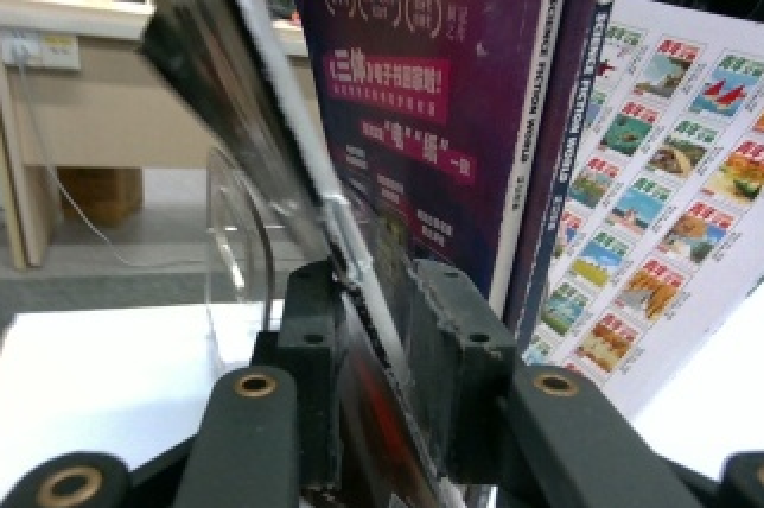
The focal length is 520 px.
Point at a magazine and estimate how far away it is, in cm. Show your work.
Position in the image: (701, 193)
Edges: (649, 397), (744, 22)
Size in pixels = √((744 - 649)² + (397 - 22)²) = 387 px
Real size ≈ 19.9 cm
Distance from the camera = focal length × real size / size in pixels = 520 × 19.9 / 387 = 26.7 cm
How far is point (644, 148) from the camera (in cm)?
29.2
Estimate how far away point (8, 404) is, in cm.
30.1
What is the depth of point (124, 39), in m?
1.285
